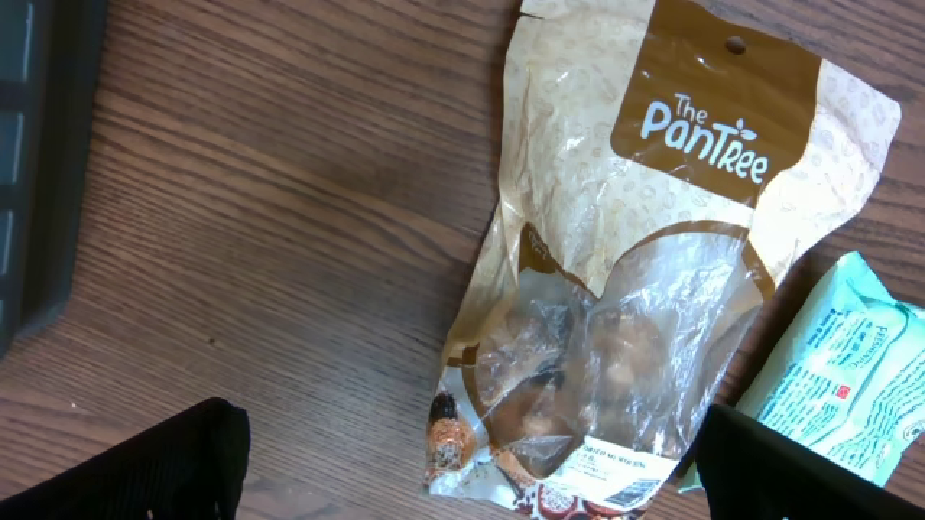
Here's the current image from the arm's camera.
In the gripper's frame, the brown snack bag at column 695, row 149 sits relative to its pointing line, up or down, at 1.4 in up.
The arm brings its fingertips to the white barcode label at column 614, row 475 by translating the gripper 2.4 in to the right, 3.5 in down and 2.4 in forward.
For alignment with the brown snack bag, the direction of travel is right.
Measured left/right from the fingertips, the green packet sits 6.0 in to the right.
